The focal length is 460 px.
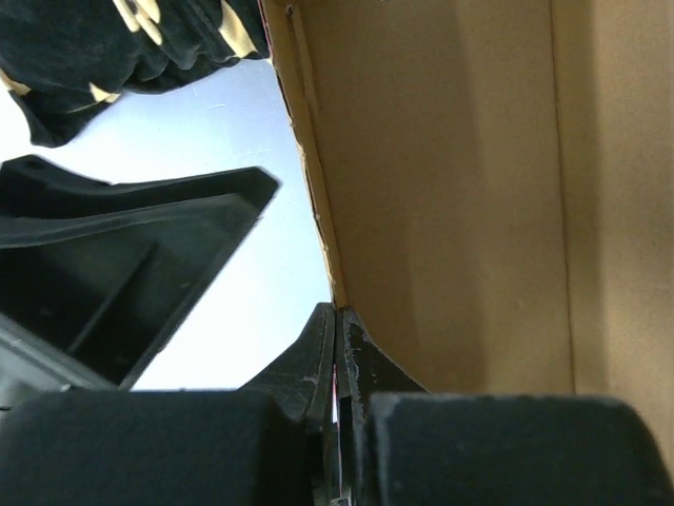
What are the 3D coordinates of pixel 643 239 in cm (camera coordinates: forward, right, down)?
(15.9, 10.8, -0.5)

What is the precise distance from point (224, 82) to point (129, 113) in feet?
0.49

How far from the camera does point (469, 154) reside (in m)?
0.17

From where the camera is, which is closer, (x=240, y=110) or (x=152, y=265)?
(x=152, y=265)

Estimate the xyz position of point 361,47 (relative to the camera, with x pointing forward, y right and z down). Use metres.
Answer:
(0.155, 0.008, -0.069)

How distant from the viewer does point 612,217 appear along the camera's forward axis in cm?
16.6

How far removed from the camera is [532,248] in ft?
0.60

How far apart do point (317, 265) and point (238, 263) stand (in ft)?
0.43

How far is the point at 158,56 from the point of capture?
1.878ft

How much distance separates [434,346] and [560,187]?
81mm

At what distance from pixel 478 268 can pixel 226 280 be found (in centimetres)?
62.5

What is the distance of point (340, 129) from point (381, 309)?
70 mm

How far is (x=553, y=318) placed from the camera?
191mm

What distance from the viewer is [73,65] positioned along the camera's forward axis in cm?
58.9

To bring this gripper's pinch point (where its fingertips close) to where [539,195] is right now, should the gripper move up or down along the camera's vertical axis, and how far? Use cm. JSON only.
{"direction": "up", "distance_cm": 4.3}

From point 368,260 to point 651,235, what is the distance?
3.91 inches

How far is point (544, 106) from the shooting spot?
0.17 meters

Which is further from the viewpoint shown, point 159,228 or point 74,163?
point 74,163

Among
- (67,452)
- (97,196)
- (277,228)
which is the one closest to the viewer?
(67,452)

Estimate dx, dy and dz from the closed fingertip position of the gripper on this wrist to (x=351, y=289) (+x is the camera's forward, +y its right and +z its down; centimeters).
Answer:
(2.3, 0.5, -0.6)

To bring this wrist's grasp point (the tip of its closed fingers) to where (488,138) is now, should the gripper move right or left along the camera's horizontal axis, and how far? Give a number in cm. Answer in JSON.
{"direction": "right", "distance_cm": 5.6}

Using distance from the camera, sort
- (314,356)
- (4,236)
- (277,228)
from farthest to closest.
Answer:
(277,228) > (4,236) > (314,356)

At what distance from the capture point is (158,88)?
657 millimetres

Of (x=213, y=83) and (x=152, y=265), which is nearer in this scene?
(x=152, y=265)

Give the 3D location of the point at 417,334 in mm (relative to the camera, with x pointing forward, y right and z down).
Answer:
(185, 33, 33)

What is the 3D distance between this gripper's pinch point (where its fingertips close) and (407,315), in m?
0.04

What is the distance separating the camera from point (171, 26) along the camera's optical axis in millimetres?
503
